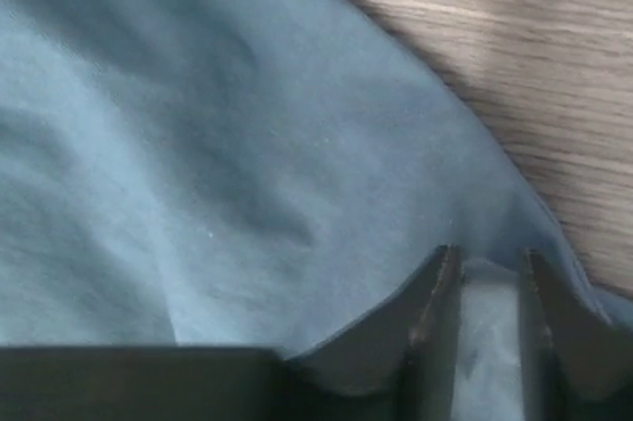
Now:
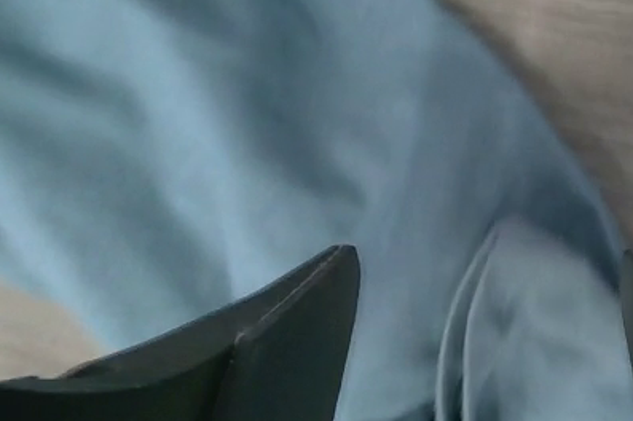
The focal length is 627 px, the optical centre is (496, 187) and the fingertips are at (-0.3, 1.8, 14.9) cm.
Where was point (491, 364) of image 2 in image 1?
[456, 405]
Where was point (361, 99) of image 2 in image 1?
[304, 132]
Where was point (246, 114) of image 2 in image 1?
[179, 153]
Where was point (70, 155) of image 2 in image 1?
out of view
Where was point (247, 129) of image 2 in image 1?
[181, 169]
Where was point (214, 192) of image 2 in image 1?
[148, 237]
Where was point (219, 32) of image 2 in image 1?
[147, 67]
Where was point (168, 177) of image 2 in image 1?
[97, 223]
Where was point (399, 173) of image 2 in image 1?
[349, 209]
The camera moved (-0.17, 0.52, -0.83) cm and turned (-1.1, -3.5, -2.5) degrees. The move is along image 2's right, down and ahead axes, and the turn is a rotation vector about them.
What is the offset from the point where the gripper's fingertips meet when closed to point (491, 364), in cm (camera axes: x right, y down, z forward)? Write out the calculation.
Same point in image 1: (456, 405)
Lens distortion: small
With the camera's turn undone = (456, 405) rotated by (1.1, 3.5, 2.5) degrees = (485, 390)
Disparity in y = 390 - 364 = 26 px
Pixels from centre = 390 - 187 = 203 px
Depth = (focal length × move down - pixels from centre × move ahead) / disparity = (627 × 0.52 - 203 × (-0.83)) / 26 = (326.04 - (-168.49)) / 26 = 494.53 / 26 = 19.0 cm
Right of the camera = (x - centre x) × depth / focal length = (491 - 496) × 19.0 / 627 = -0.2 cm
Down from the camera = (y - centre y) × depth / focal length = (364 - 187) × 19.0 / 627 = 5.4 cm
From the fingertips = (right, down, depth) - fingertips = (-0.2, 5.4, 19.0) - (-0.3, 1.8, 14.9) = (0.1, 3.6, 4.1) cm
Would the fingertips close on that exact spot? no
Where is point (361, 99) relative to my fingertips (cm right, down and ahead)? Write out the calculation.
Same point in image 1: (304, 132)
Lens distortion: small
With the camera's turn undone = (304, 132) rotated by (1.1, 3.5, 2.5) degrees = (348, 113)
Disparity in y = 113 - 99 = 14 px
Pixels from centre = 113 - 187 = -74 px
Depth = (focal length × move down - pixels from centre × move ahead) / disparity = (627 × 0.52 - (-74) × (-0.83)) / 14 = (326.04 - 61.42) / 14 = 264.62 / 14 = 18.9 cm
Right of the camera = (x - centre x) × depth / focal length = (361 - 496) × 18.9 / 627 = -4.1 cm
Down from the camera = (y - centre y) × depth / focal length = (99 - 187) × 18.9 / 627 = -2.7 cm
From the fingertips = (right, down, depth) - fingertips = (-4.1, -2.7, 18.9) - (-0.3, 1.8, 14.9) = (-3.8, -4.5, 4.0) cm
Would the fingertips close on that exact spot? no
